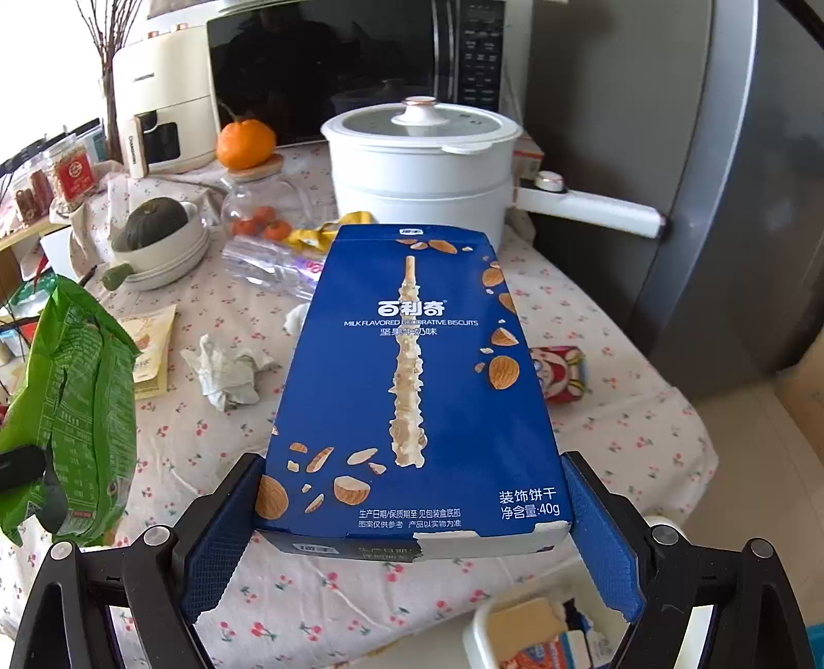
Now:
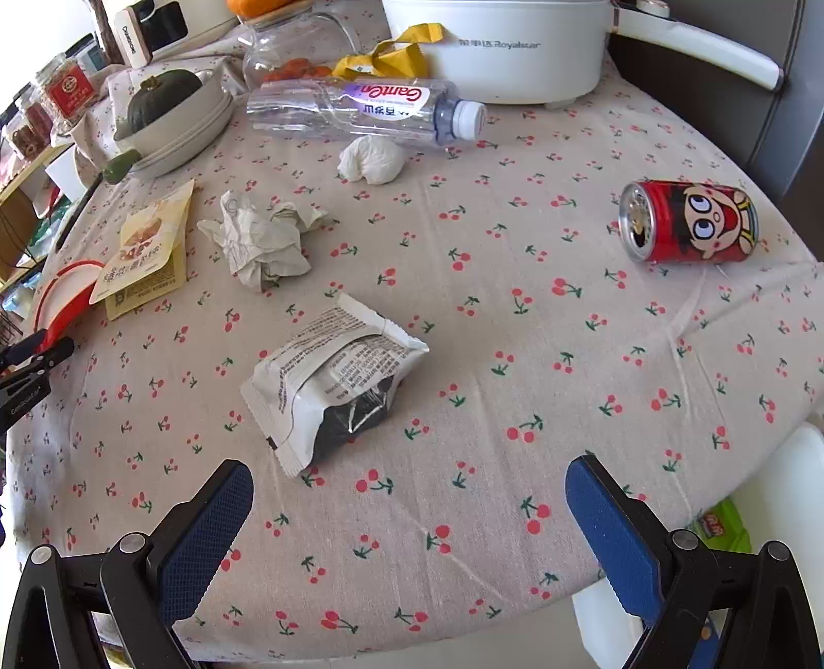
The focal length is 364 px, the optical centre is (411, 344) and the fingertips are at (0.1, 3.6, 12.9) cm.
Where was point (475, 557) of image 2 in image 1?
[353, 593]
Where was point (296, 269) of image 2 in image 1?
[250, 400]
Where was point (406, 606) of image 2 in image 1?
[307, 621]
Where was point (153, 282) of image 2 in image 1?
[141, 386]
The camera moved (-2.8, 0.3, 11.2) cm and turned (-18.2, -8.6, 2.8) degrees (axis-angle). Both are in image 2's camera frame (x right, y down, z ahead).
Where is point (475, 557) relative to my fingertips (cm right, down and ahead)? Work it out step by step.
In image 1: (353, 593)
Lens distortion: too large to triangulate
Estimated depth ≈ 14.8 cm
Right of the camera ≈ 3.0 cm
Down from the camera ≈ 10.0 cm
Offset = (right, down, depth) - fingertips = (3.0, 10.0, 14.8) - (0.1, 3.6, 12.9) = (2.9, 6.4, 1.9) cm
Between the fingers? no
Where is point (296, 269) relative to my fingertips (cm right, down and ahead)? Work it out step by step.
In image 1: (250, 400)
Lens distortion: too large to triangulate
Estimated depth ≈ 21.8 cm
Right of the camera ≈ -7.3 cm
Down from the camera ≈ -4.7 cm
Offset = (right, down, depth) - fingertips = (-7.3, -4.7, 21.8) - (0.1, 3.6, 12.9) = (-7.4, -8.3, 8.9) cm
Between the fingers? no
